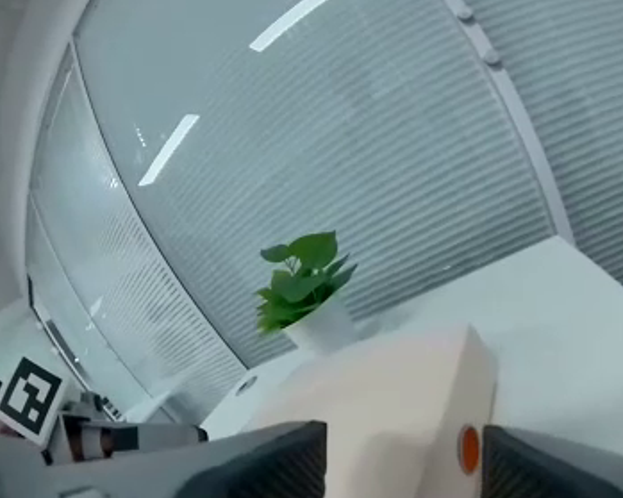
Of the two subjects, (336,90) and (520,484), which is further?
(336,90)

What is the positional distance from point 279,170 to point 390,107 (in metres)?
0.30

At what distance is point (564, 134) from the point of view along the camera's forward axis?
0.36 m

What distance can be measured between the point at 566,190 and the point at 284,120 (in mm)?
641

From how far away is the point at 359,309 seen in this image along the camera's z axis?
0.71 meters

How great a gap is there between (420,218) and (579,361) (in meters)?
0.47

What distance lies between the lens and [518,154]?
425 mm

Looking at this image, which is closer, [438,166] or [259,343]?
[438,166]

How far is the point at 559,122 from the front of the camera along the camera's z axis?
1.184 ft

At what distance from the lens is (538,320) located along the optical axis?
7.47 inches

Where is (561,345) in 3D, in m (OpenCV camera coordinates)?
(0.199, 0.075, 0.146)

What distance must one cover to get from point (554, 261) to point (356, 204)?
439mm

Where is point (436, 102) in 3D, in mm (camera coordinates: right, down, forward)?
(229, -304, 479)

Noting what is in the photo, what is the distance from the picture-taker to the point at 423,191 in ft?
1.78

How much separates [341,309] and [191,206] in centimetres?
66.2

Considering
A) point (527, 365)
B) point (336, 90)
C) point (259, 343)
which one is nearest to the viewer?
point (527, 365)

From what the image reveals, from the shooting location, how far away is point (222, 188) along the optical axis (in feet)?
2.58

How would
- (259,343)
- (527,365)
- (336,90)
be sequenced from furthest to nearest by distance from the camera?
1. (259,343)
2. (336,90)
3. (527,365)

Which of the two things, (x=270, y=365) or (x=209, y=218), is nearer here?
(x=270, y=365)

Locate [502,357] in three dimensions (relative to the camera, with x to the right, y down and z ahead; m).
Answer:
(0.166, 0.096, 0.185)

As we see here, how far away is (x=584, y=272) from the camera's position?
0.637 ft

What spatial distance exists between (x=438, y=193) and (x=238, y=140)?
516 mm

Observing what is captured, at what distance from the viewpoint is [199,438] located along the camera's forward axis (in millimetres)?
205
